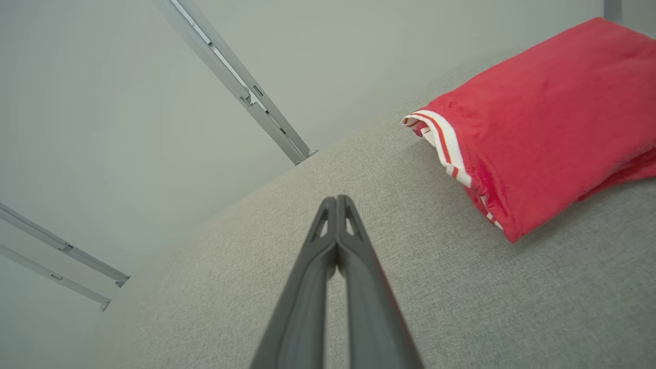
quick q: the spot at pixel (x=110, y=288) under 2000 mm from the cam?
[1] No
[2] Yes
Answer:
2
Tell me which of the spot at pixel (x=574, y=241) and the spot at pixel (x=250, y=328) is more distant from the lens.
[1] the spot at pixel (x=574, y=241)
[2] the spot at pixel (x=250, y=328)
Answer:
2
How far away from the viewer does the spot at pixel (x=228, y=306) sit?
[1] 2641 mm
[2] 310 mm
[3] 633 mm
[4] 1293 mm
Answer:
2
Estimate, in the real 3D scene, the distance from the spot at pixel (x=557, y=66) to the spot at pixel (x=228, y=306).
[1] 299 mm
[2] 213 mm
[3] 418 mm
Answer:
3
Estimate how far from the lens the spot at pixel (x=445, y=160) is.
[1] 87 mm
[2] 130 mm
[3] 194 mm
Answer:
3
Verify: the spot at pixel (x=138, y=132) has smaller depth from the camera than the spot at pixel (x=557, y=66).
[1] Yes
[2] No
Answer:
2
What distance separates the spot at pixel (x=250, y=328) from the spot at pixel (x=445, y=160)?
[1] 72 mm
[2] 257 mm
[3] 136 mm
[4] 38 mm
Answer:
2
